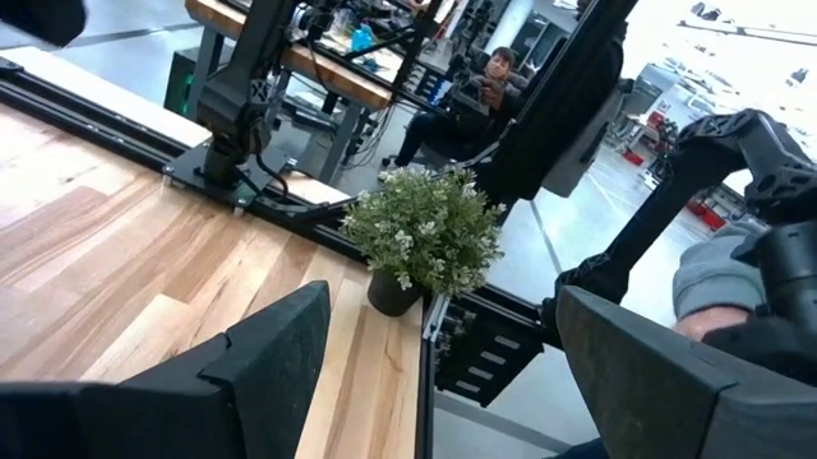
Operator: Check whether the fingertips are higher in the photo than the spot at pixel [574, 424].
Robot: Yes.
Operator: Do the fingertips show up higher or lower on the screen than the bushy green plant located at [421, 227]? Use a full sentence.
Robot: In the photo, the fingertips appear lower than the bushy green plant located at [421, 227].
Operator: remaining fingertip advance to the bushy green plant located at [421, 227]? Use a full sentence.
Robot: The fingertips would draw level with the bushy green plant located at [421, 227] after a forward move of 34.7cm.
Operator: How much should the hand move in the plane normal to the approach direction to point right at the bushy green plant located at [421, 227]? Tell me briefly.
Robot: The gripper should go 0.1cm to the right and 9.9cm down.
